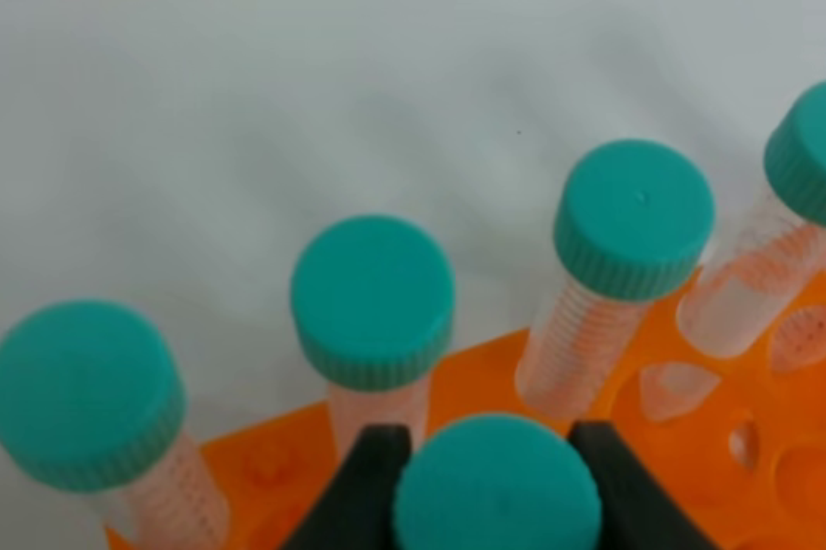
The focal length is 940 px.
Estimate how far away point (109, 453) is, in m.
0.11
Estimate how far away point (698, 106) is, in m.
0.29
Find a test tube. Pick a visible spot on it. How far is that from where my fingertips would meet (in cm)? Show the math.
Where the fingertips would meet: at (489, 488), depth: about 12.4 cm
Test tube: at (495, 510), depth: about 9.3 cm
Forward = object depth - fingertip depth = 9.3 - 12.4 = -3.1 cm
Right of the fingertips: about 0.0 cm
Down from the fingertips: about -0.5 cm
Straight-line distance = sqrt(forward^2 + right^2 + down^2) = sqrt((-3.1)^2 + 0.0^2 + (-0.5)^2) = 3.1 cm
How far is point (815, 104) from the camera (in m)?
0.14
